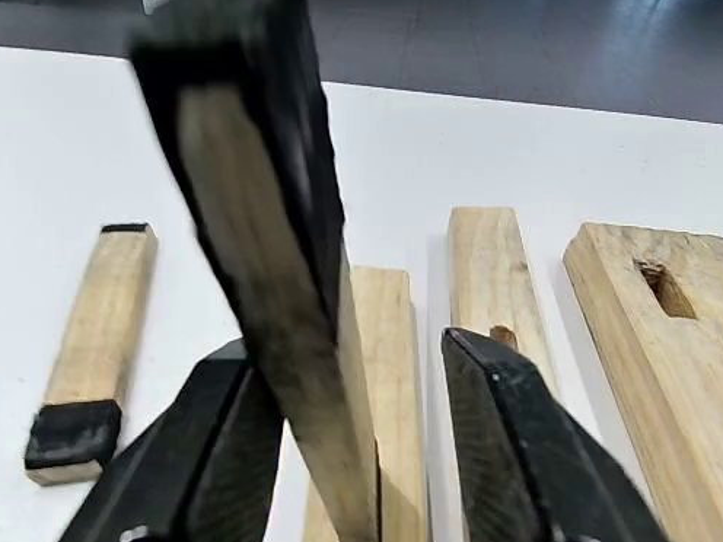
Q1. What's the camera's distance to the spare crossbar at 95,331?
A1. 0.185 meters.

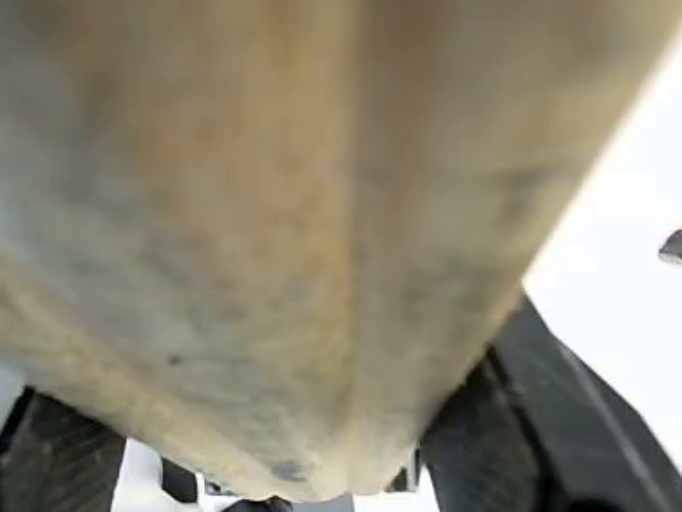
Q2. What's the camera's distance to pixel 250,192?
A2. 0.041 meters.

